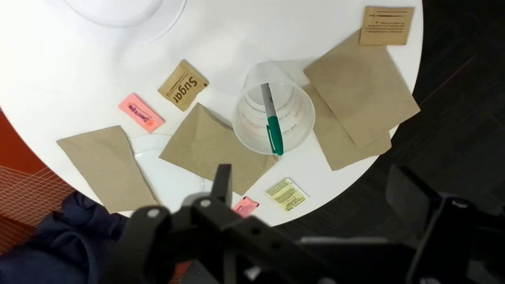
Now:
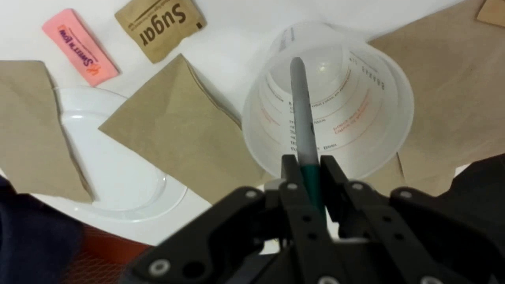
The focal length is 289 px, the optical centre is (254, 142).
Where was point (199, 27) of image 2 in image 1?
[205, 85]
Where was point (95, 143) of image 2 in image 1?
[156, 167]
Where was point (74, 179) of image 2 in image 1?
[147, 194]
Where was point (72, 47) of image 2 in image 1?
[136, 113]
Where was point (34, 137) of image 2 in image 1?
[120, 172]
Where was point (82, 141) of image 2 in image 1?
[148, 168]
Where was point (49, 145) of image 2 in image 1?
[129, 175]
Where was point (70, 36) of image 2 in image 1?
[135, 107]
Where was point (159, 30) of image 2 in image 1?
[184, 93]
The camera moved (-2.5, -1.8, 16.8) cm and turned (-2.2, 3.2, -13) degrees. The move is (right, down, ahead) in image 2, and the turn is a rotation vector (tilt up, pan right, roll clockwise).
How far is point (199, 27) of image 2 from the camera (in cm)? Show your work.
Match in image 1: (205, 85)
Lens distortion: small
Corrected for the turn = (205, 85) rotated by (2.2, -3.2, 13) degrees = (204, 61)
Disparity in y = 61 - 27 = 34 px
Pixels from centre = 61 - 142 = -81 px
Depth = (focal length × move down - pixels from centre × move ahead) / disparity = (289 × (-1.8) - (-81) × 16.8) / 34 = (-520.2 - (-1360.8)) / 34 = 840.6 / 34 = 24.7 cm
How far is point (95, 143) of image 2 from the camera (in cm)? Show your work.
Match in image 1: (156, 167)
Lens distortion: small
Corrected for the turn = (156, 167) rotated by (2.2, -3.2, 13) degrees = (136, 131)
Disparity in x = 136 - 95 = 41 px
Pixels from centre = 136 - 254 = -118 px
Depth = (focal length × move right - pixels from centre × move ahead) / disparity = (289 × (-2.5) - (-118) × 16.8) / 41 = (-722.5 - (-1982.4)) / 41 = 1259.9 / 41 = 30.7 cm
